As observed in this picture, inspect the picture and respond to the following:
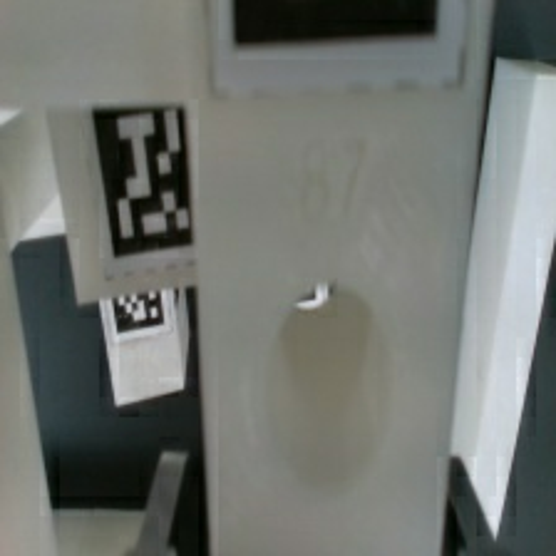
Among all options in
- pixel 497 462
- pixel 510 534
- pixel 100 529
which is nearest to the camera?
pixel 497 462

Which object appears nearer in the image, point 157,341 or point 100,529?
point 157,341

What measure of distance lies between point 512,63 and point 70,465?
252mm

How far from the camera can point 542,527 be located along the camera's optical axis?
9.80 inches

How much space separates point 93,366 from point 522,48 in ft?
0.752

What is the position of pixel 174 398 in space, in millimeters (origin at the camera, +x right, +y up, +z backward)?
(-59, -38, -215)

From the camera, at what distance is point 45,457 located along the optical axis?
0.718 feet

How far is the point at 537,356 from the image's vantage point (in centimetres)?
22.0

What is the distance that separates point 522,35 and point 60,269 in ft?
0.749

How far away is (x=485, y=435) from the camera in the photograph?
0.193 meters

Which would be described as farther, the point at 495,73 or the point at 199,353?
the point at 199,353

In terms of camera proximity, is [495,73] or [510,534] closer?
[495,73]

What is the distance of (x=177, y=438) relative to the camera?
0.221 metres

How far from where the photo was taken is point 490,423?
0.627 ft

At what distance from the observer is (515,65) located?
0.171 meters

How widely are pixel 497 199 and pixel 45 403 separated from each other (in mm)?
234

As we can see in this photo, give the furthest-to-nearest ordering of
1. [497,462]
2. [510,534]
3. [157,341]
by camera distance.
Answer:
[510,534], [497,462], [157,341]

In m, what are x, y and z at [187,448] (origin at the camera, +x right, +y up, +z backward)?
(-0.054, -0.056, -0.223)

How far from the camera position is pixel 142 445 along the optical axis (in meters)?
0.221

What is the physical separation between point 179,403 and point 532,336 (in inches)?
6.96

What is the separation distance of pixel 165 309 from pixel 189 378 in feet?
0.169

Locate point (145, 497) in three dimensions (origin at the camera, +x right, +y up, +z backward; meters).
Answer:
(-0.079, -0.073, -0.228)

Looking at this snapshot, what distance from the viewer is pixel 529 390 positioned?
0.225 metres
